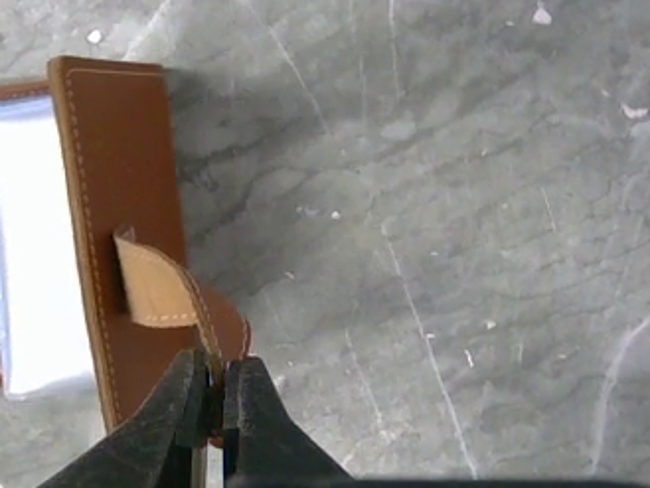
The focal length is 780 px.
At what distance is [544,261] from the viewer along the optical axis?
23.0 cm

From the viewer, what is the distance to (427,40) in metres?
0.225

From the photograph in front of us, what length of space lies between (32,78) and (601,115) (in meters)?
0.175

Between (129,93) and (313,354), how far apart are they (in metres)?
0.101

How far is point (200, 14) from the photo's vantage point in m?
0.236

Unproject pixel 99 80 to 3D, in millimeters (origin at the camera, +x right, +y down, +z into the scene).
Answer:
(-54, -39, 182)

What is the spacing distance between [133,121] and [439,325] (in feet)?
0.357

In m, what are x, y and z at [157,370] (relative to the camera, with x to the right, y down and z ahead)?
(-0.041, 0.031, 0.187)

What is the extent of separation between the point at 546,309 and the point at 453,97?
0.220 feet

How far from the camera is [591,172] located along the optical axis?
0.732ft

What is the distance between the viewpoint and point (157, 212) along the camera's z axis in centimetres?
21.5

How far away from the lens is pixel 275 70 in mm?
235

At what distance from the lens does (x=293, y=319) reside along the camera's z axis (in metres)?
0.249

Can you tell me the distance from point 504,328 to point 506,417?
28mm

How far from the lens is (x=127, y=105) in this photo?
0.647 ft

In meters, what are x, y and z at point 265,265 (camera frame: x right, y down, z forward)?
(-0.019, 0.007, 0.247)

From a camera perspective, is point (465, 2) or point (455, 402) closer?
point (465, 2)

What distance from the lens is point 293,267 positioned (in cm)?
24.6

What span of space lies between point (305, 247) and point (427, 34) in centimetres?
7.2

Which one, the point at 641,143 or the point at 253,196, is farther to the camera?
the point at 253,196
